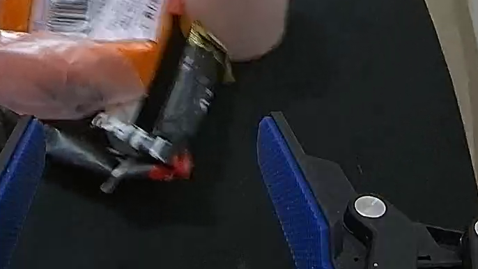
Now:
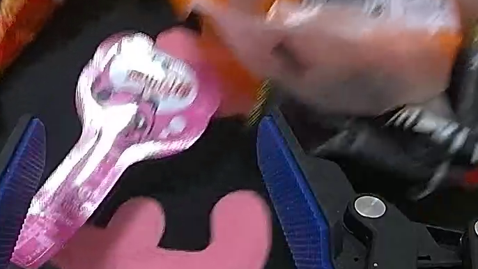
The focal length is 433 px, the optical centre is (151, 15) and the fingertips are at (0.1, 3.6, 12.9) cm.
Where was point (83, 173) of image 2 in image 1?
out of view
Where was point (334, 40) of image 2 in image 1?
[8, 59]
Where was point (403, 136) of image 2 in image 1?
[92, 136]
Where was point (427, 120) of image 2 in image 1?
[113, 121]
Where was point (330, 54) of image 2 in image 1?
[7, 71]
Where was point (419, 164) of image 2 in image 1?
[106, 161]
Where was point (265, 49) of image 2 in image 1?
out of view
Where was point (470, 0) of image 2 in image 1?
[191, 6]
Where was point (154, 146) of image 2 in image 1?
out of view
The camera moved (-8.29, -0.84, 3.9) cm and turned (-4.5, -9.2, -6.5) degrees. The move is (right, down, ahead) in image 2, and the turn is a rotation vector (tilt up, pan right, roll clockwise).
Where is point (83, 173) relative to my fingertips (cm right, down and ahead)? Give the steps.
Match in image 1: out of view, so can't triangulate
Depth by eye ≈ 13.3 cm
Right of the camera ≈ -2.2 cm
Down from the camera ≈ 5.1 cm
Offset = (right, down, depth) − fingertips = (-2.2, 5.1, 13.3) − (0.1, 3.6, 12.9) = (-2.3, 1.5, 0.4) cm
Between the fingers? maybe
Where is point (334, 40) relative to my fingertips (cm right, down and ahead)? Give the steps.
Match in image 1: (8, 59)
Lens distortion: too large to triangulate
Depth by eye ≈ 12.6 cm
Right of the camera ≈ 5.7 cm
Down from the camera ≈ 0.8 cm
Offset = (right, down, depth) − fingertips = (5.7, 0.8, 12.6) − (0.1, 3.6, 12.9) = (5.6, -2.8, -0.3) cm
Between the fingers? no
